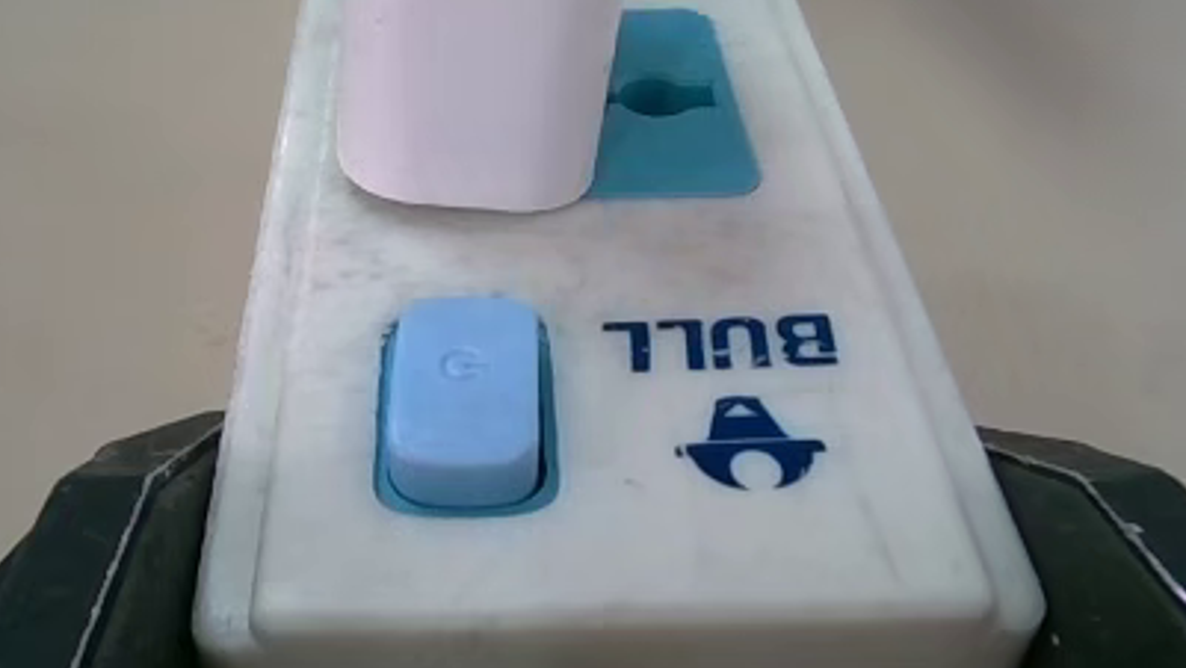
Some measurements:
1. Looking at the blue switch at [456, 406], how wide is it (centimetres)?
1.1
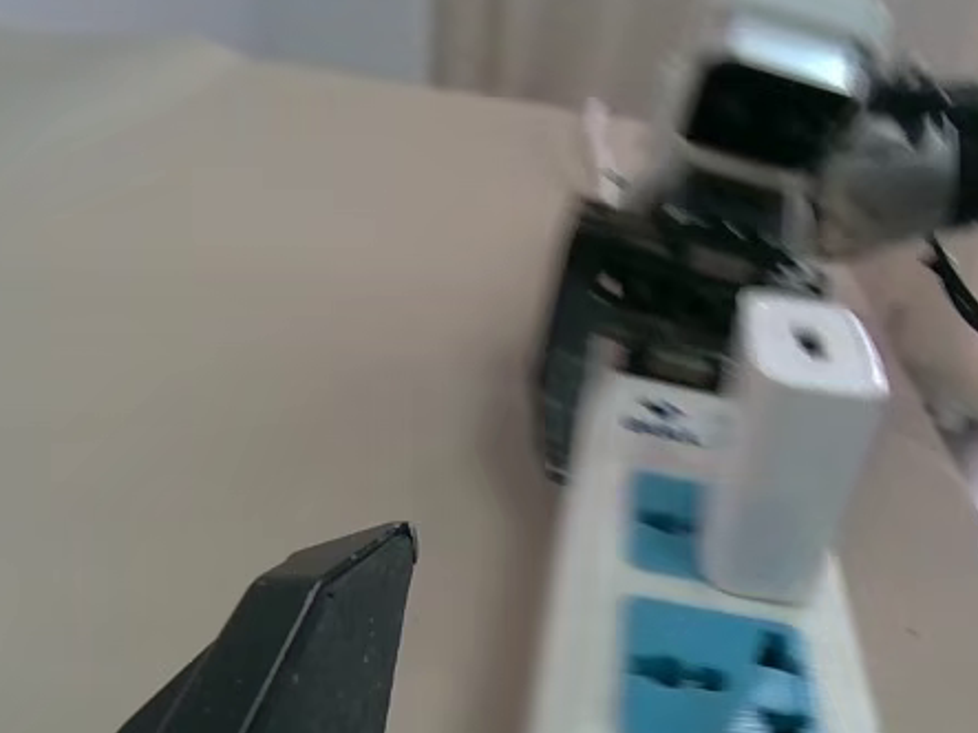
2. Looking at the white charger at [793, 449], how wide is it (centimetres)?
2.3
